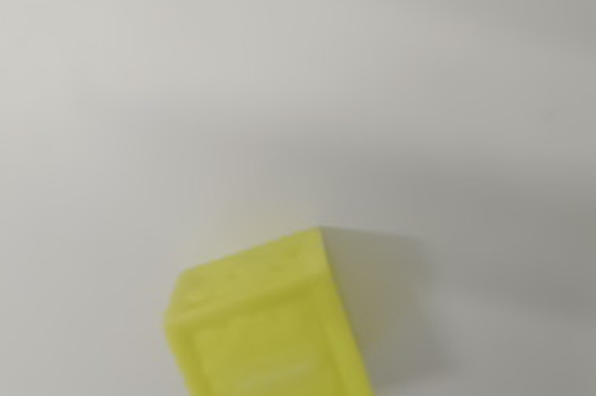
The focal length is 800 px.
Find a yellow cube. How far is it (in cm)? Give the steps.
Position in the image: (259, 331)
Opposite edges: (185, 379), (349, 326)
Span in pixels = sqrt((349 - 185)**2 + (379 - 326)**2) = 172 px
Actual span ~ 5.3 cm
Distance from the camera = focal length * actual span / span in pixels = 800 * 5.3 / 172 = 24.7 cm
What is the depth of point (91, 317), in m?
0.29
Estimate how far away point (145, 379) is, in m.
0.30
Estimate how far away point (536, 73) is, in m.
0.27
